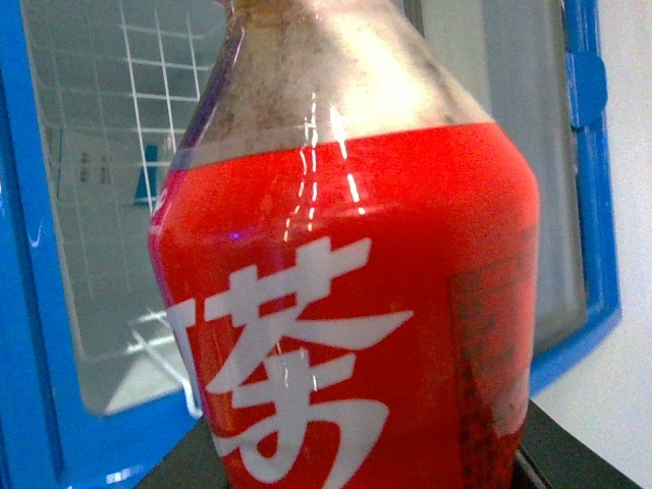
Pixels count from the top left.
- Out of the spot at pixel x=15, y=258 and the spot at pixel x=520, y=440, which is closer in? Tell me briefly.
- the spot at pixel x=520, y=440
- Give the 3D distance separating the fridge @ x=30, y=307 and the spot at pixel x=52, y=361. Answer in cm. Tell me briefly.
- About 3.1 centimetres apart.
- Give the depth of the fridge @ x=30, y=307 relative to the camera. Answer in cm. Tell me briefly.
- 19.9 centimetres or so.
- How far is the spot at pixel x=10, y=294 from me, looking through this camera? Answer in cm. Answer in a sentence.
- Its depth is about 19.2 centimetres.
